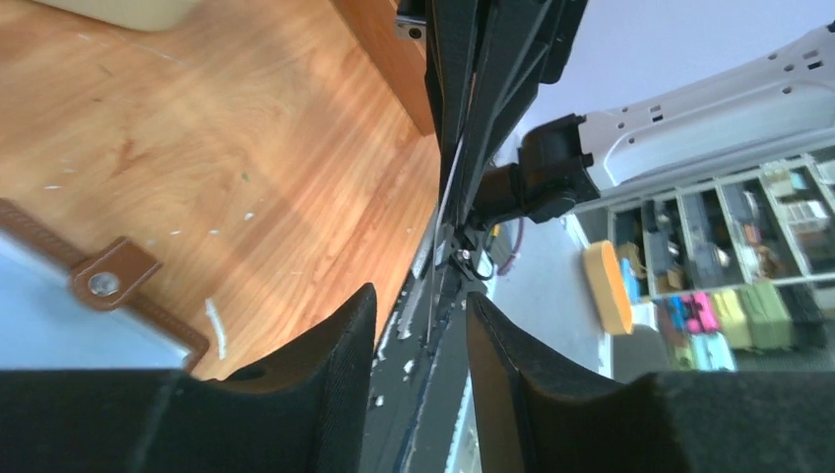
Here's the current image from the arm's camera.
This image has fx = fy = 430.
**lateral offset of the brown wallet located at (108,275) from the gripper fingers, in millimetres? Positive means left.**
+128

